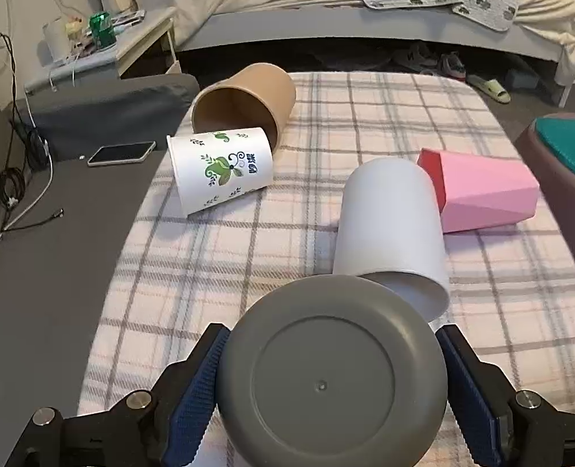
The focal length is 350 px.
Prompt: Which of the spot at pixel [181, 183] and the spot at pixel [296, 23] is the camera farther from?
Response: spot at pixel [296, 23]

Prompt: Estimate the camera's range to the spot at pixel [416, 44]. Measure in meters. No need to be exact. Digits only.
Response: 1.41

Prompt: From the camera's point of view, is the spot at pixel [244, 255] or the spot at pixel [457, 168] farther away?
Response: spot at pixel [244, 255]

Prompt: Is the spot at pixel [131, 192] more remote from the camera than the spot at pixel [223, 311]? (Y/N)
Response: Y

